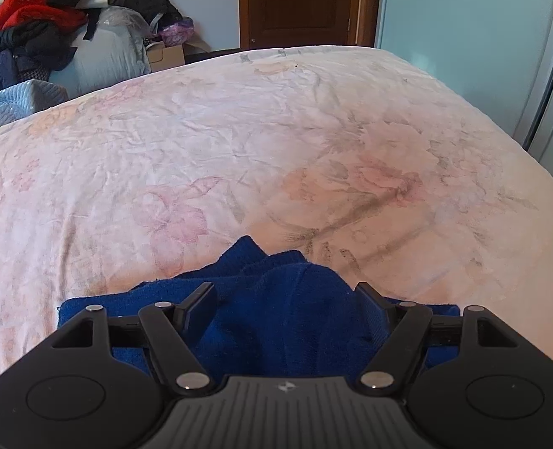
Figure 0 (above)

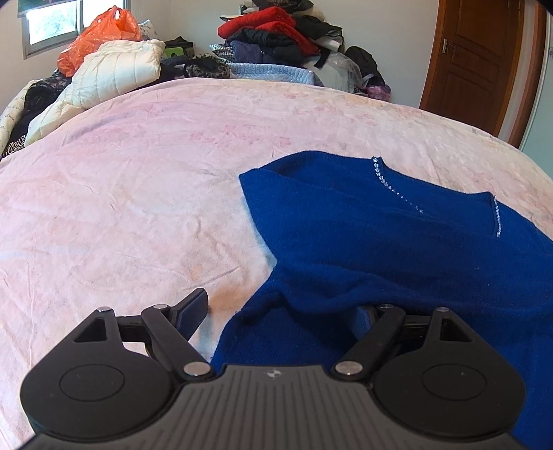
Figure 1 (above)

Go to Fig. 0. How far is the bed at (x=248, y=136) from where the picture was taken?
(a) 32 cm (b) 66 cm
(a) 32 cm
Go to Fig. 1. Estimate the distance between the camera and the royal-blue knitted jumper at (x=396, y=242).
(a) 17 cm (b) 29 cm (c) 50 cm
(a) 17 cm
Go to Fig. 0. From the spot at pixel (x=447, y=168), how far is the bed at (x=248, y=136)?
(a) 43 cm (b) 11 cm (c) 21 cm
(c) 21 cm
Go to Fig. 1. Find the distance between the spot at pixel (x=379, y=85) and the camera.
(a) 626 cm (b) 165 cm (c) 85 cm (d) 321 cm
(b) 165 cm
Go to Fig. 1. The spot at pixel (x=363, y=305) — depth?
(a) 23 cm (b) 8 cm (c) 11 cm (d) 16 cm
(c) 11 cm
